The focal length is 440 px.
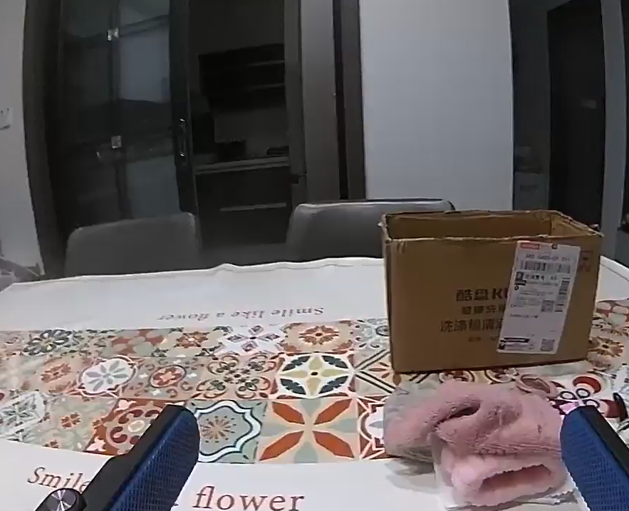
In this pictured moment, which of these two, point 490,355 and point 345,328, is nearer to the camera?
point 490,355

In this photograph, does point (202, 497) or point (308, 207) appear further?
point (308, 207)

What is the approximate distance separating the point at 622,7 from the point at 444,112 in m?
1.767

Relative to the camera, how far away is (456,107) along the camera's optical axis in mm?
1536

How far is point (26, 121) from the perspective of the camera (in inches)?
65.65

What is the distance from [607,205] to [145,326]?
291.1 cm

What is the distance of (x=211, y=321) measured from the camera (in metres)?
0.650

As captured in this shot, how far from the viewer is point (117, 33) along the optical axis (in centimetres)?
165.3

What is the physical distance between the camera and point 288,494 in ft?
1.002

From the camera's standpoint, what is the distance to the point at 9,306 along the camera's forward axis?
79.8 cm

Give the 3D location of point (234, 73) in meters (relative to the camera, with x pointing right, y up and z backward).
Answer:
(-0.732, 1.579, -3.565)

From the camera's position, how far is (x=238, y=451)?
14.19 inches

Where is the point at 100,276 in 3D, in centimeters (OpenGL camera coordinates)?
(-50.8, -4.0, -94.6)

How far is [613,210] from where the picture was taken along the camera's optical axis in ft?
7.863

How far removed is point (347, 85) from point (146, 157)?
36.20 inches

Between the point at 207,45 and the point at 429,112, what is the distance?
2.680 metres

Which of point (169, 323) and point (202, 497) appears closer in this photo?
point (202, 497)

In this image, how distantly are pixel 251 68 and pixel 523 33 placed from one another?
2449 mm

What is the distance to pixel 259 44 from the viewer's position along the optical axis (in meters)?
3.412

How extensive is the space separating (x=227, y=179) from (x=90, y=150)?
1.800 meters

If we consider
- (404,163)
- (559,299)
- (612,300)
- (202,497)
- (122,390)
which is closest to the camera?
(202,497)

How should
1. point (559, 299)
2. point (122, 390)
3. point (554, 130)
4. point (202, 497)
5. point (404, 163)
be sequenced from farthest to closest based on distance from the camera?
point (554, 130)
point (404, 163)
point (122, 390)
point (559, 299)
point (202, 497)

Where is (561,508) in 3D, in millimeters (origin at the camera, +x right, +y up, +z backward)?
(175, -185, -243)
